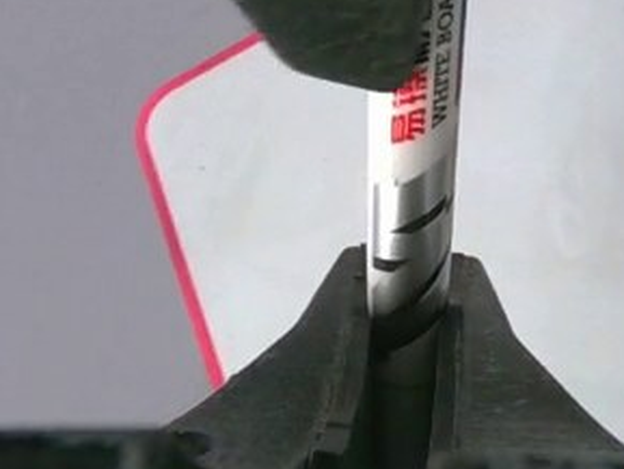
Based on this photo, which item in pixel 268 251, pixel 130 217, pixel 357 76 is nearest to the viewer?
pixel 357 76

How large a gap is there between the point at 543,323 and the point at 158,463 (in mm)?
336

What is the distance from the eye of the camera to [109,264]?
669 mm

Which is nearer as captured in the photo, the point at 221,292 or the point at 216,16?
the point at 221,292

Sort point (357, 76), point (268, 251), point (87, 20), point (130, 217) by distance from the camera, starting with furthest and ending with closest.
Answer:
point (130, 217) → point (87, 20) → point (268, 251) → point (357, 76)

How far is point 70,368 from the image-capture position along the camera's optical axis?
2.174ft

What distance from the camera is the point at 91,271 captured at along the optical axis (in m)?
0.662

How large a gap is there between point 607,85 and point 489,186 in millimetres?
67

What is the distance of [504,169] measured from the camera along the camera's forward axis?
388mm

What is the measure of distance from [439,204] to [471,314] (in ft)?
0.047

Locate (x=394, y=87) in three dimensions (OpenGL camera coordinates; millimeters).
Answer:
(9, 16, -97)

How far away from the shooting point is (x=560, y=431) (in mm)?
81

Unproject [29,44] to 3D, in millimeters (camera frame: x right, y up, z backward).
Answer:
(-174, 120, -610)

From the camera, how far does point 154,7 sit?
0.662m

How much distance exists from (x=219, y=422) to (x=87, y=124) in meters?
0.581

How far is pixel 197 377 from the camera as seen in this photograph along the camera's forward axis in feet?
2.395

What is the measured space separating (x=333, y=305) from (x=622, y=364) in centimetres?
25.5

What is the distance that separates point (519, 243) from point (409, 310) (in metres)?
0.270

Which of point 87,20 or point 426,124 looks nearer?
point 426,124

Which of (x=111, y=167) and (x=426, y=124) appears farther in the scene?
(x=111, y=167)

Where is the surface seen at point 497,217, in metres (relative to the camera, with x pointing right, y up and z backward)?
(0.077, 0.007, -0.381)

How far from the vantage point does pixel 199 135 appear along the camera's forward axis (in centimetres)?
45.6

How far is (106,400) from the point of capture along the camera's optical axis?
68.3cm
